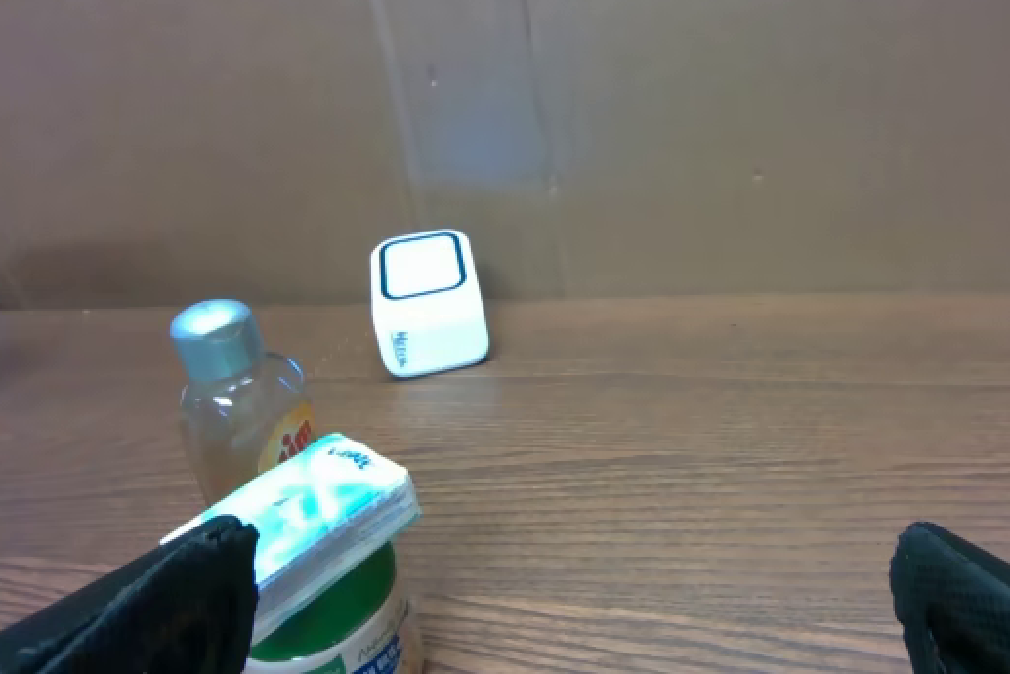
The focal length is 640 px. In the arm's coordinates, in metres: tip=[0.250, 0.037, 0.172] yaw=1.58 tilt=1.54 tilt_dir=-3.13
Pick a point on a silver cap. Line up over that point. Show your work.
Silver cap: at (215, 342)
Spot straight below the gripper: below the image
Error right in the image: about -0.157 m
Error up in the image: about 0.154 m
Image right, in the arm's axes = (cos(yaw), sin(yaw)) = (cos(1.58), sin(1.58)) = (-0.009, 1.000)
Image up, in the arm's axes = (-sin(yaw), cos(yaw)) = (-1.000, -0.009)
Move = error right * image right + error up * image up = -0.157 * (-0.009, 1.000) + 0.154 * (-1.000, -0.009) = (-0.153, -0.158) m
Goal = tip + move = (0.250, 0.037) + (-0.153, -0.158) = (0.097, -0.121) m
Length of the move = sqrt((-0.153)^2 + (-0.158)^2) = 0.220 m
Already lined up (within 0.02 m)? 0.220 >= 0.02, so no
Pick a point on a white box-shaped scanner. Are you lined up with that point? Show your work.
White box-shaped scanner: at (430, 303)
Spot straight below the gripper: below the image
Error right in the image: about -0.146 m
Error up in the image: about 0.403 m
Image right, in the arm's axes = (cos(yaw), sin(yaw)) = (cos(1.58), sin(1.58)) = (-0.009, 1.000)
Image up, in the arm's axes = (-sin(yaw), cos(yaw)) = (-1.000, -0.009)
Move = error right * image right + error up * image up = -0.146 * (-0.009, 1.000) + 0.403 * (-1.000, -0.009) = (-0.402, -0.150) m
Goal = tip + move = (0.250, 0.037) + (-0.402, -0.150) = (-0.152, -0.113) m
Length of the move = sqrt((-0.402)^2 + (-0.150)^2) = 0.429 m
Lined up (within 0.02 m)? 0.429 >= 0.02, so no
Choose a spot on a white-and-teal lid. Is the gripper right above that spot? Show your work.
White-and-teal lid: at (325, 559)
Spot straight below the gripper: below the image
Error right in the image: about -0.101 m
Error up in the image: about 0.089 m
Image right, in the arm's axes = (cos(yaw), sin(yaw)) = (cos(1.58), sin(1.58)) = (-0.009, 1.000)
Image up, in the arm's axes = (-sin(yaw), cos(yaw)) = (-1.000, -0.009)
Move = error right * image right + error up * image up = -0.101 * (-0.009, 1.000) + 0.089 * (-1.000, -0.009) = (-0.088, -0.102) m
Goal = tip + move = (0.250, 0.037) + (-0.088, -0.102) = (0.162, -0.065) m
Length of the move = sqrt((-0.088)^2 + (-0.102)^2) = 0.135 m
Lined up (within 0.02 m)? 0.135 >= 0.02, so no
